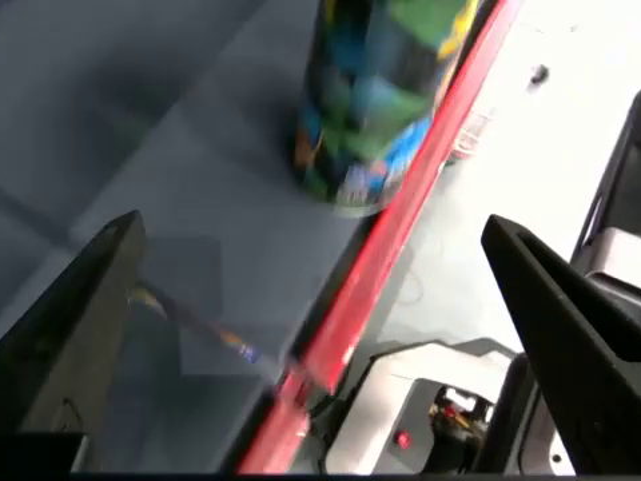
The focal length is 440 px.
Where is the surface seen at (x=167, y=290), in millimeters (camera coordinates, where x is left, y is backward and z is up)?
(80, -224, -26)

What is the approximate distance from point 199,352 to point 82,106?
17.3 cm

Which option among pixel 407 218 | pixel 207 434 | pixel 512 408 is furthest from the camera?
pixel 512 408

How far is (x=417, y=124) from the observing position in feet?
0.645

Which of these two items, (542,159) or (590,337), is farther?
(542,159)

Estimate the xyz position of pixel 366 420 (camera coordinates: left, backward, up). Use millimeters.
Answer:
(-89, -870, -355)

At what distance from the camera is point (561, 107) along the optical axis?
159.2 centimetres

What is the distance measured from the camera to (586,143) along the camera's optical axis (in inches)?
60.79

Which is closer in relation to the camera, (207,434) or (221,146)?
(207,434)

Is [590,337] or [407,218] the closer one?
[590,337]

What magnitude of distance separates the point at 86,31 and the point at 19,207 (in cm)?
13.7

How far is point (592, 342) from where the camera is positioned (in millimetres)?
90

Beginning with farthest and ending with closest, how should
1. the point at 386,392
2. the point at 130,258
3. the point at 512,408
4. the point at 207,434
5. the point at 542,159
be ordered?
1. the point at 542,159
2. the point at 386,392
3. the point at 512,408
4. the point at 207,434
5. the point at 130,258

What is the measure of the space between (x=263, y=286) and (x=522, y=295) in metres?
0.142

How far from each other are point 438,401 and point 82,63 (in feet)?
3.013

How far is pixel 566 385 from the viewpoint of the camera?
0.316 ft

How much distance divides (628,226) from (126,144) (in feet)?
1.376

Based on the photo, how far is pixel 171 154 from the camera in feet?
0.845

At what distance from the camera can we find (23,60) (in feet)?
0.896

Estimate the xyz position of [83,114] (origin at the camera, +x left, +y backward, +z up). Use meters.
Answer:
(0.147, -0.262, 0.078)

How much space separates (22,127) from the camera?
25.3cm

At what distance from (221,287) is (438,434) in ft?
2.781

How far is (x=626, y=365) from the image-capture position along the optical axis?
0.279ft
